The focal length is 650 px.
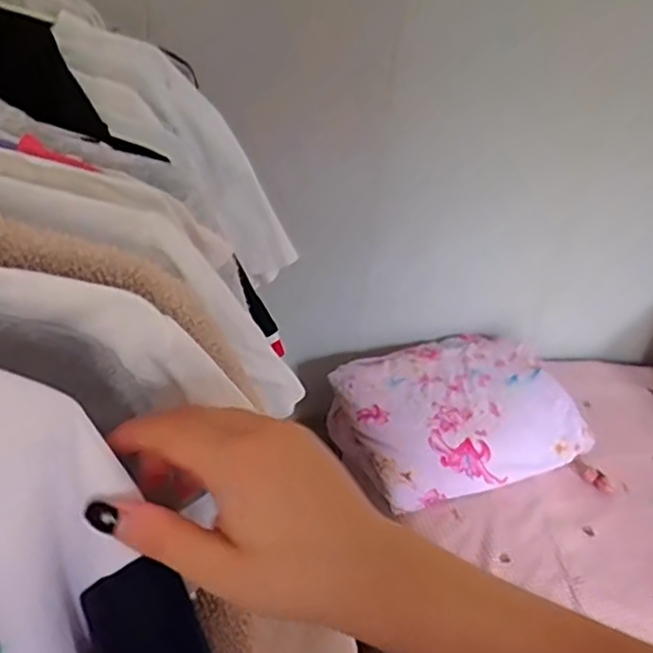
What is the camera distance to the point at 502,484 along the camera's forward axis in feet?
3.701

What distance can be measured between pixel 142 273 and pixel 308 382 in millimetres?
1123

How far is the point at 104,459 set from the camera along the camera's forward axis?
254mm

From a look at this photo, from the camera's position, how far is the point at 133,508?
246 millimetres

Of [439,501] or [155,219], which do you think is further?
[439,501]

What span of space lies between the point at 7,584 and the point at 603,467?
3.679 ft

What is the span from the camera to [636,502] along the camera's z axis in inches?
45.11

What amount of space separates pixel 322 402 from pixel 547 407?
0.499 m

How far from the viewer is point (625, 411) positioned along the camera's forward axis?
132.4 cm

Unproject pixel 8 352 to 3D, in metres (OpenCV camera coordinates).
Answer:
(-0.147, 0.012, 0.298)

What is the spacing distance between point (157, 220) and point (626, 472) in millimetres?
1080

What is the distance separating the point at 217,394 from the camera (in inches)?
13.71

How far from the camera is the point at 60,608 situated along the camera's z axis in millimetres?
289

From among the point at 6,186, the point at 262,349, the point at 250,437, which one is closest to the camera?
the point at 250,437

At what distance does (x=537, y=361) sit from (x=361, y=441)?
0.378 m

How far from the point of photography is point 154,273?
366 mm

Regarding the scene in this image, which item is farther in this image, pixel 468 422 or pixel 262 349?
pixel 468 422

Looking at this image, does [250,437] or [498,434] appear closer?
[250,437]

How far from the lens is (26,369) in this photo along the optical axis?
11.94 inches

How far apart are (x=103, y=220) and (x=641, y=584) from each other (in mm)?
948

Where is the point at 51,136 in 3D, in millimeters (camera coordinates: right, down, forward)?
(-189, -130, 440)

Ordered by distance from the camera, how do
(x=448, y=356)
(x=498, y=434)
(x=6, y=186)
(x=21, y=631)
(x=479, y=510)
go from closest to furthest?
(x=21, y=631)
(x=6, y=186)
(x=479, y=510)
(x=498, y=434)
(x=448, y=356)

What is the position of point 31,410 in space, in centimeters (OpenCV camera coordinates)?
(-10.9, 3.1, 24.0)
